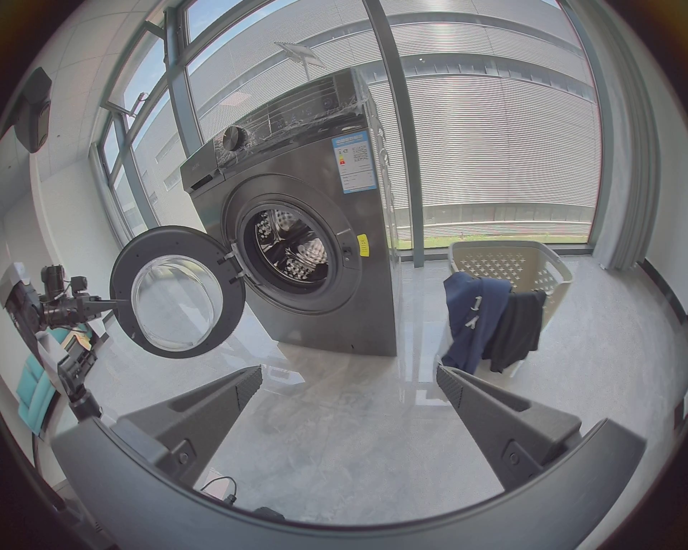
Question: Tell me: the spot at pixel <274, 170> or the spot at pixel <260, 415>, which is nearer the camera?
Answer: the spot at pixel <274, 170>

Question: Check which of the spot at pixel <416, 425> and the spot at pixel <488, 289> is farther from the camera.
Answer: the spot at pixel <416, 425>

Question: what depth is the spot at pixel <388, 231> at
A rough figure will do.
Answer: about 16 in

